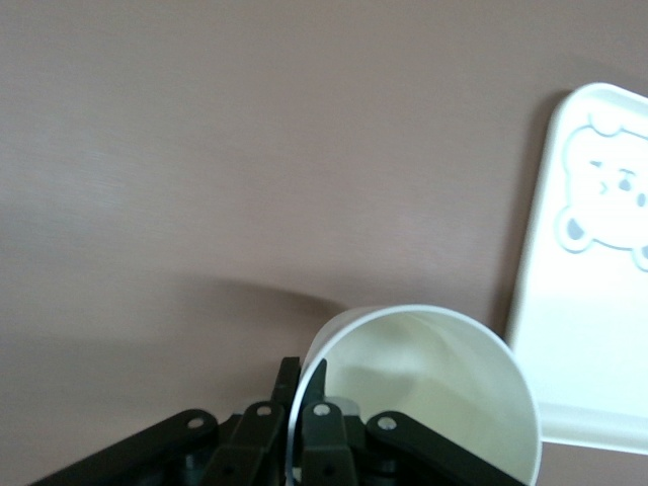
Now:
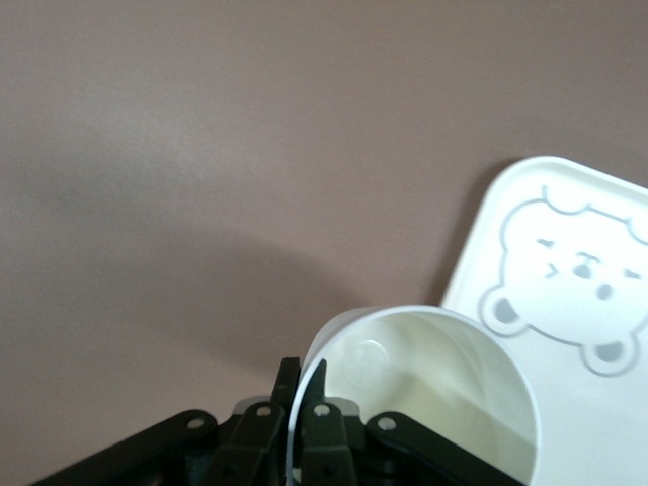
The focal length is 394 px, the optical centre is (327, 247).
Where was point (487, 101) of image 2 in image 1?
[533, 40]
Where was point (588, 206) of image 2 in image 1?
[622, 127]
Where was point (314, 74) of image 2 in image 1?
[379, 14]
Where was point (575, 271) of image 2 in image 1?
[620, 186]
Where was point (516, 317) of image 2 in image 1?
[583, 233]
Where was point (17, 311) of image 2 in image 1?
[46, 329]
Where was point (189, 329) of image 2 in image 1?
[283, 306]
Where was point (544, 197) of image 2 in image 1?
[590, 123]
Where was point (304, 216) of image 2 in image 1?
[389, 162]
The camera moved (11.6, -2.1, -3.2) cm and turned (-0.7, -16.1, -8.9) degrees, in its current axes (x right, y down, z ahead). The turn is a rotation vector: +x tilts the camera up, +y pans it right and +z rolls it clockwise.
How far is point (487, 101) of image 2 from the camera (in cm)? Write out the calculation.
In image 1: (533, 40)
Lens distortion: small
Without the rotation = (533, 40) rotated by (0.7, 16.1, 8.9) degrees = (747, 36)
Parallax in x = 747 − 487 = 260 px
Pixels from centre = 747 − 327 = 420 px
Depth = (focal length × move right − pixels from centre × move ahead) / parallax = (394 × 11.6 − 420 × (-3.2)) / 260 = (4570.4 − (-1344)) / 260 = 5914.4 / 260 = 22.7 cm
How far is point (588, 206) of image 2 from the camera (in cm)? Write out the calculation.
In image 1: (622, 127)
Lens distortion: small
Without the rotation = (622, 127) rotated by (0.7, 16.1, 8.9) degrees = (874, 154)
Parallax in x = 874 − 588 = 286 px
Pixels from centre = 874 − 327 = 547 px
Depth = (focal length × move right − pixels from centre × move ahead) / parallax = (394 × 11.6 − 547 × (-3.2)) / 286 = (4570.4 − (-1750.4)) / 286 = 6320.8 / 286 = 22.1 cm
